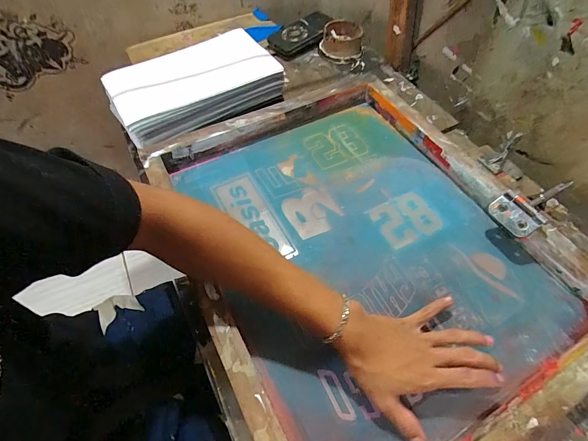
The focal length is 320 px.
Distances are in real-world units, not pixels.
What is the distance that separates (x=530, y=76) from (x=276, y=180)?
1.440 ft

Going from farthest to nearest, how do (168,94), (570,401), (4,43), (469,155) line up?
(4,43), (168,94), (469,155), (570,401)

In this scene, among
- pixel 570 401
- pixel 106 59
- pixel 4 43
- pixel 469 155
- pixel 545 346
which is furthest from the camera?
pixel 106 59

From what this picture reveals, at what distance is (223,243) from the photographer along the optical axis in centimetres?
30.6

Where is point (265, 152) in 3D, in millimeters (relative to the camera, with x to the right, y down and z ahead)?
(-49, -119, 557)

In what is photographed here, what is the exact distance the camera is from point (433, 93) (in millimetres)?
699

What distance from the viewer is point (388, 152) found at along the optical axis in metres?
0.558

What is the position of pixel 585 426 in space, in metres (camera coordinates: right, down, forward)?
(0.308, 0.218, 0.338)

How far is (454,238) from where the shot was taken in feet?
1.516

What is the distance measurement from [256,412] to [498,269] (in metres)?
0.363

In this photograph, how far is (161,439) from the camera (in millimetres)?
378

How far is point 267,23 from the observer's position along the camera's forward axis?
2.735 feet

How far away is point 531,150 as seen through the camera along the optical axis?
0.555m

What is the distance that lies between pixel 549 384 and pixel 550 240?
0.186 meters

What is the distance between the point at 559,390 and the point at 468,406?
3.48 inches

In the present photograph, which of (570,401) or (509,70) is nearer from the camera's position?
(570,401)

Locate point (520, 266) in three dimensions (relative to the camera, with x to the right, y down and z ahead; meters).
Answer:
(0.314, 0.064, 0.443)

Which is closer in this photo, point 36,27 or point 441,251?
point 441,251

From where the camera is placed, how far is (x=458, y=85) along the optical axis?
0.631 meters

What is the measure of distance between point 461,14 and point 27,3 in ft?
2.862

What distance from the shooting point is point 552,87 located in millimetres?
489

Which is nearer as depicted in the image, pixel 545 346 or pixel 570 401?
pixel 570 401

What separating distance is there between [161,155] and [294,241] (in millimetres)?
252
